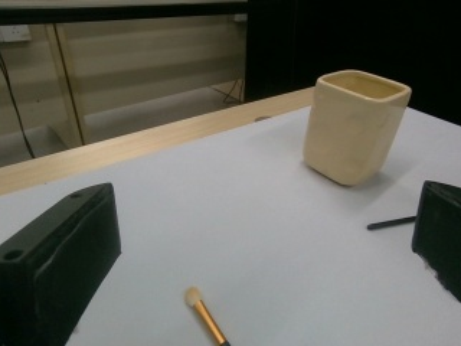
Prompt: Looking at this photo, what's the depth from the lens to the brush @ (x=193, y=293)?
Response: 23.4 cm

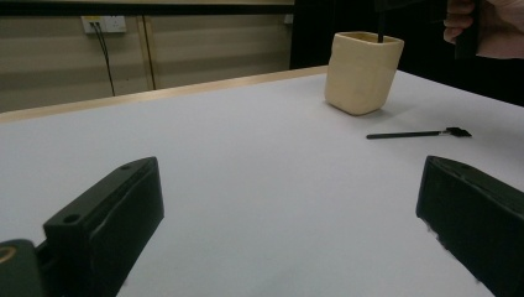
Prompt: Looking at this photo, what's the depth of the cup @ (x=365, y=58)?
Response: 36.9 cm

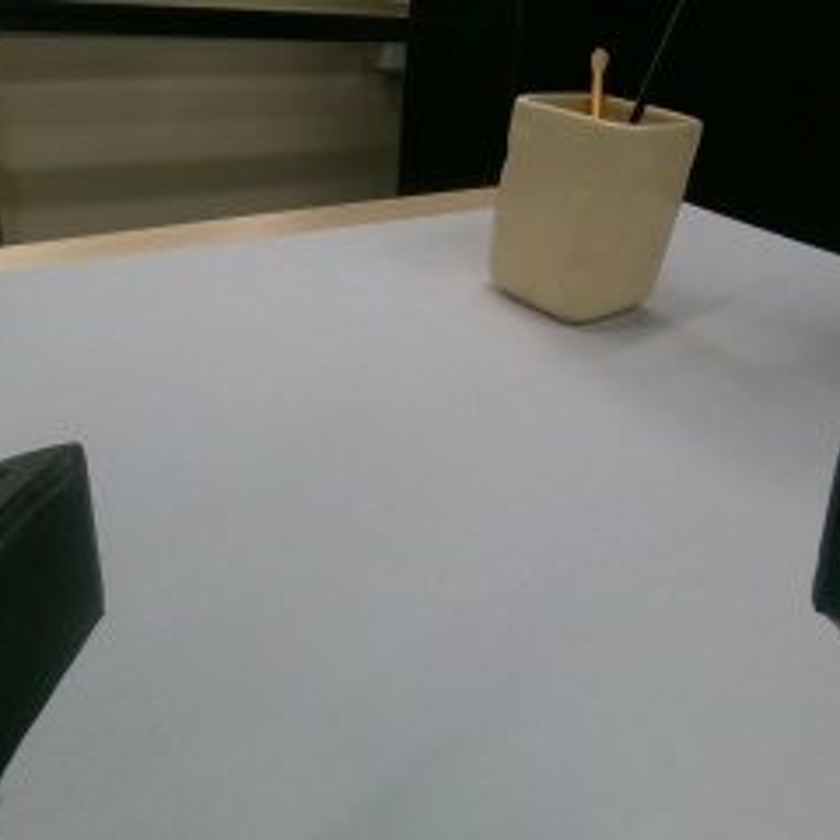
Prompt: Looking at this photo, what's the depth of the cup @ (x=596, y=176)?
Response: 38.2 cm

